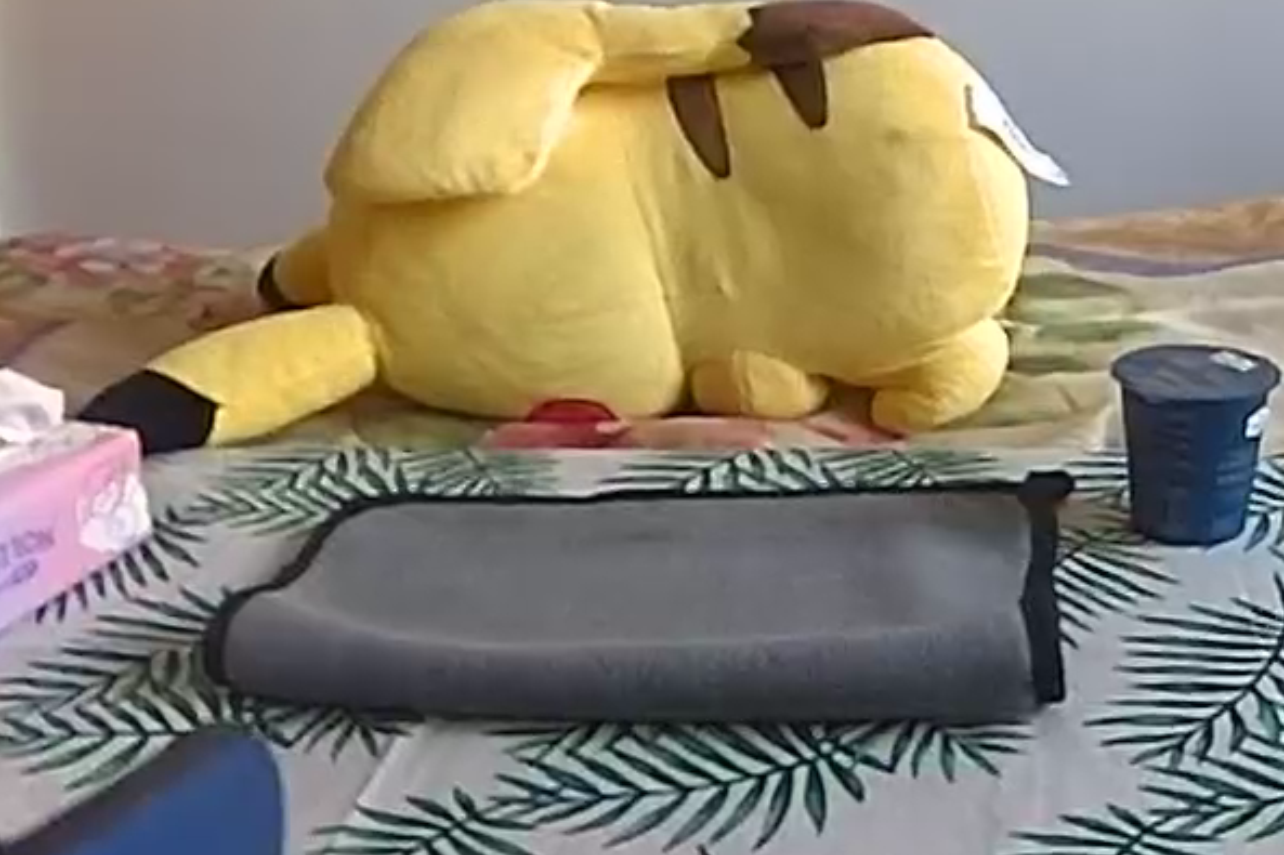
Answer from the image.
Q1. To push the blue cup off the farther of the photo's left and right edges, which side of it do I poke, right or left?
A1. right

Q2. Which way does the blue cup travel if it's shoved outward, away from the photo's middle, right or left?
A2. right

